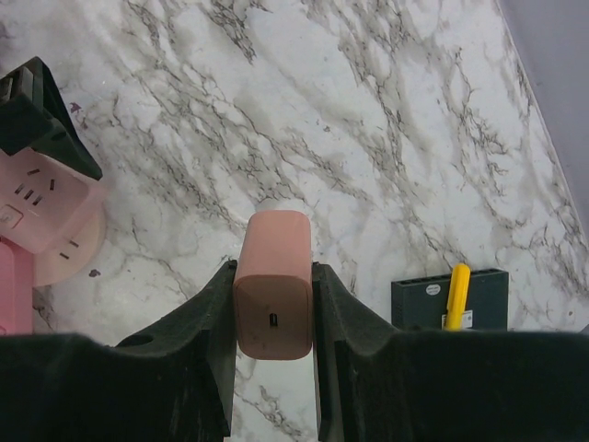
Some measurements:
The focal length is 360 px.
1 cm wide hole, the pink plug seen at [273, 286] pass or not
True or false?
false
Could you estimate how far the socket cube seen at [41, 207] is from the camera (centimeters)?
24.6 cm
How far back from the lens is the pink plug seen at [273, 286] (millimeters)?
120 mm
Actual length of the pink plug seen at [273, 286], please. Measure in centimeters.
6.1 cm
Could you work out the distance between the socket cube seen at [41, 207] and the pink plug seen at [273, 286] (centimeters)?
21.2 cm
